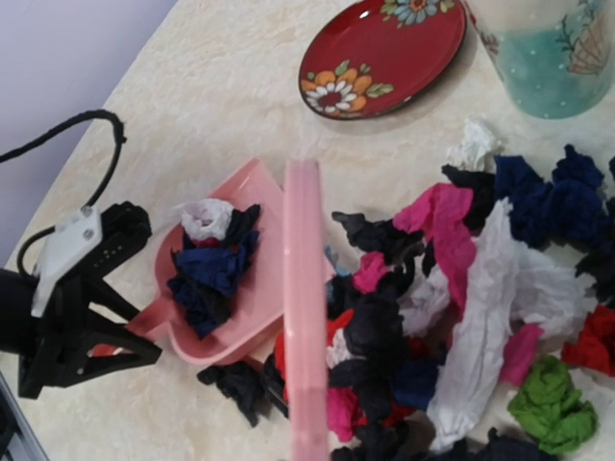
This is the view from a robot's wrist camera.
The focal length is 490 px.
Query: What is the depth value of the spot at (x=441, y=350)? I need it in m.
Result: 0.270
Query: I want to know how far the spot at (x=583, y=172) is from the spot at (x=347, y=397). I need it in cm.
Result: 19.3
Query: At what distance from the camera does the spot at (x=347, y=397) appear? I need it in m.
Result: 0.281
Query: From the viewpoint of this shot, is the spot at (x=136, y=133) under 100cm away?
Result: yes
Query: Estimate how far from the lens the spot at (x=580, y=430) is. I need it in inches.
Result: 7.9
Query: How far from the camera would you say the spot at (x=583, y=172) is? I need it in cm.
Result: 26.3
